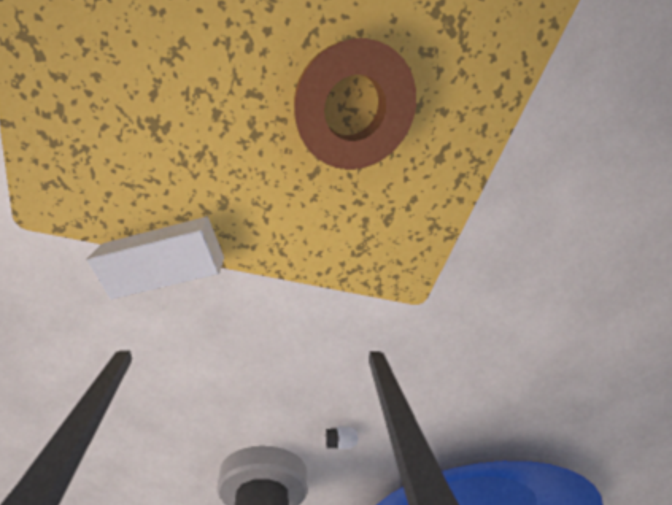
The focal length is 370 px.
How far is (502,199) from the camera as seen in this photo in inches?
10.05

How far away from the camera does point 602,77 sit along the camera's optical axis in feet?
0.751

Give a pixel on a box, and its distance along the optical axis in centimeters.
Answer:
[158, 258], 21.3 centimeters

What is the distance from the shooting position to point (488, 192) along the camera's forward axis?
25.2 centimetres

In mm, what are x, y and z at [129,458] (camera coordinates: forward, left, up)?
(330, 206, -204)

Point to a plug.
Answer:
(340, 439)

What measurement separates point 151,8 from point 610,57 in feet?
0.794

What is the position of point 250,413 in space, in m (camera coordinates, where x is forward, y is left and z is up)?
(0.320, 0.081, -0.147)

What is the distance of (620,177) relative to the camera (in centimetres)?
26.0

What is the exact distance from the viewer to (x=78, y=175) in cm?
20.6

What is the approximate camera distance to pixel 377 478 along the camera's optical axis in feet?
1.270

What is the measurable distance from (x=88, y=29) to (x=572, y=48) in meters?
0.253

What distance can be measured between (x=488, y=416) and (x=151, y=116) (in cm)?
36.9

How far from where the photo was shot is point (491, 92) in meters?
0.222

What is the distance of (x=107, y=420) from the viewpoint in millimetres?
303
